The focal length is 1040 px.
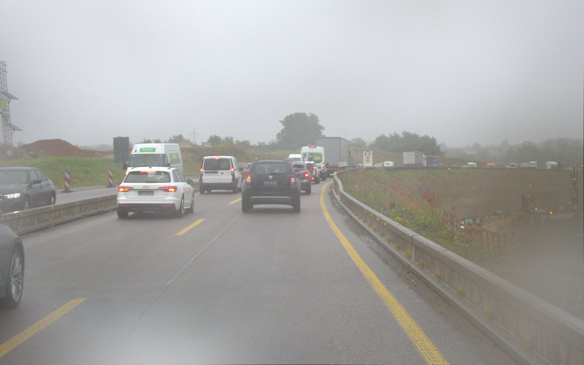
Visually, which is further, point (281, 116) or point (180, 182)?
point (281, 116)

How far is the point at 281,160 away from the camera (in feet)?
102

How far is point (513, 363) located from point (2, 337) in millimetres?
4412

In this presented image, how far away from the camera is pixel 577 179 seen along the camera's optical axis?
24.1ft

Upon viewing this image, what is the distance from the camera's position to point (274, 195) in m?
30.9

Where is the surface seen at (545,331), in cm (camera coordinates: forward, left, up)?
(733, -180, -107)

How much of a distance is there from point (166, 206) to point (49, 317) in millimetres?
16930

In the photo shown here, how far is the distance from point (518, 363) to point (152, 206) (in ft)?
64.2

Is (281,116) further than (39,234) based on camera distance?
Yes

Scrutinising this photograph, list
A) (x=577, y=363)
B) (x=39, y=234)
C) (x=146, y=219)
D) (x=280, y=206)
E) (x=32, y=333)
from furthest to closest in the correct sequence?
1. (x=280, y=206)
2. (x=146, y=219)
3. (x=39, y=234)
4. (x=32, y=333)
5. (x=577, y=363)

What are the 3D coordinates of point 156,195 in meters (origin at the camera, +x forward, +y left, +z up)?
(27.52, 3.52, -0.44)

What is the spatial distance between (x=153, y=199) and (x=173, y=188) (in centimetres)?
60

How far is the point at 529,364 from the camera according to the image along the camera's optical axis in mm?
7546

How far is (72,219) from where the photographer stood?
26.9m

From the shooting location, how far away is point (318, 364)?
311 inches

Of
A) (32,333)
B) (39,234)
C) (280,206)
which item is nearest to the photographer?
(32,333)

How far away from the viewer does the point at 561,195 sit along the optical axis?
289 inches

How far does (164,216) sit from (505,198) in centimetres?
2066

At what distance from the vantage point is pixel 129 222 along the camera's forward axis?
89.9ft

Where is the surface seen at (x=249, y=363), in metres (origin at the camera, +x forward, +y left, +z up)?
(7.99, 0.31, -1.40)

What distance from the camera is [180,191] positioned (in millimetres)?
27695

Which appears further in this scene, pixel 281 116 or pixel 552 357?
pixel 281 116

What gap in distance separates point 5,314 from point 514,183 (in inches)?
210
